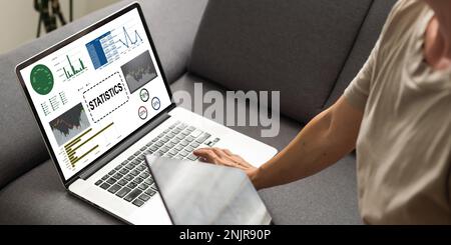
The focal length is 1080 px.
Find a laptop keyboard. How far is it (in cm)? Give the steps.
Position in the image: (137, 169)
Edge pixels: (109, 192), (200, 130)
Size in pixels = √((200 - 109)² + (192 - 130)²) = 110 px
True size ≈ 20.7 cm
Distance = focal length × true size / size in pixels = 1080 × 20.7 / 110 = 203.2 cm
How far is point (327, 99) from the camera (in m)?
2.205
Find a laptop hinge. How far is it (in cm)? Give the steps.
Position in the image: (123, 147)
Edge pixels: (79, 177), (168, 114)
Size in pixels = √((168 - 79)² + (177 - 114)²) = 109 px
True size ≈ 20.5 cm
Distance = focal length × true size / size in pixels = 1080 × 20.5 / 109 = 203.1 cm
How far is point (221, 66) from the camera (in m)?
2.309
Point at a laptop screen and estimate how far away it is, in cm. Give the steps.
Position in the image: (96, 91)
Edge pixels: (50, 147), (144, 25)
Size in pixels = √((144 - 50)² + (147 - 25)²) = 154 px
True size ≈ 28.8 cm
Distance = focal length × true size / size in pixels = 1080 × 28.8 / 154 = 202.0 cm
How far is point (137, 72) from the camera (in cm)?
210.5
